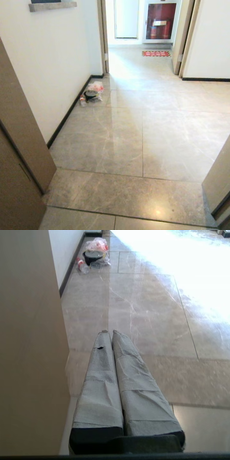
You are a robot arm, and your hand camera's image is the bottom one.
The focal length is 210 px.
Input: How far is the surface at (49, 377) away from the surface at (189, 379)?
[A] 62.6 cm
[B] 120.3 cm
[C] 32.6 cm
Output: A
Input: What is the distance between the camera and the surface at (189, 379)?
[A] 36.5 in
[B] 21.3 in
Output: A
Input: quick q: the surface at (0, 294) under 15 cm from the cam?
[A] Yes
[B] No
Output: B
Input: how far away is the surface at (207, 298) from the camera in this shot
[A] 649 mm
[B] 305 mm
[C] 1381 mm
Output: C
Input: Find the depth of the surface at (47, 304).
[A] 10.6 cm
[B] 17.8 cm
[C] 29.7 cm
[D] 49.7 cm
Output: D
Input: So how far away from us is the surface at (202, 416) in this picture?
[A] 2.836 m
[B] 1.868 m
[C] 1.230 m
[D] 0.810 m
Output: D
